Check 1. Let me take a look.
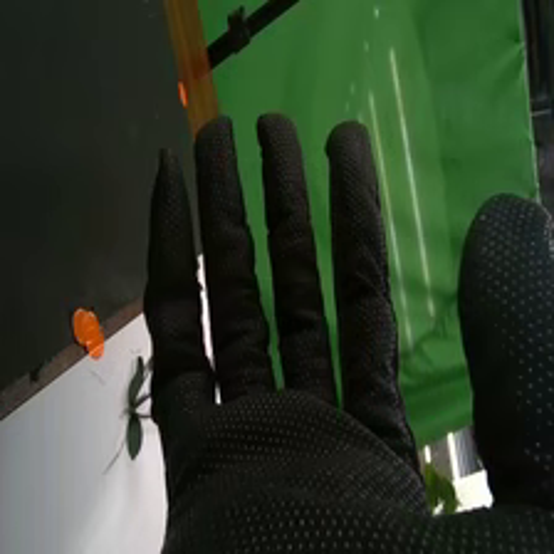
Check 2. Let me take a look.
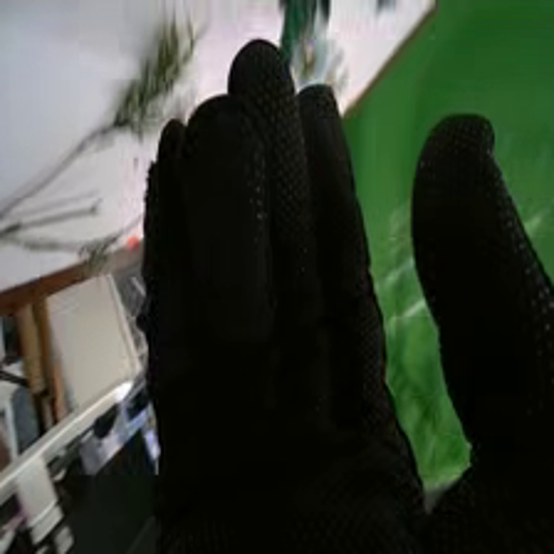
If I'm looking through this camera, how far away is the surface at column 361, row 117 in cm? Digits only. 129.9
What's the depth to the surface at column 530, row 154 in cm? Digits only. 104.6
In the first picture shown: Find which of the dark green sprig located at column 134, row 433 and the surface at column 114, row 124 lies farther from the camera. surface at column 114, row 124
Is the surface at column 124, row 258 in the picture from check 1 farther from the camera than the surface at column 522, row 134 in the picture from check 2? no
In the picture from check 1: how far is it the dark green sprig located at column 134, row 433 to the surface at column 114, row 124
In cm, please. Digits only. 14.0
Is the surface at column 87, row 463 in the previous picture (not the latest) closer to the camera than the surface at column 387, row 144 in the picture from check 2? yes
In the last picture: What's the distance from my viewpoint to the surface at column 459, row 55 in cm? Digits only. 111.7
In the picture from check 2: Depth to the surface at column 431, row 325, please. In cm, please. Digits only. 127.6
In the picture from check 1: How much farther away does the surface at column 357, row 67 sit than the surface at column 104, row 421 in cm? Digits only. 106.3
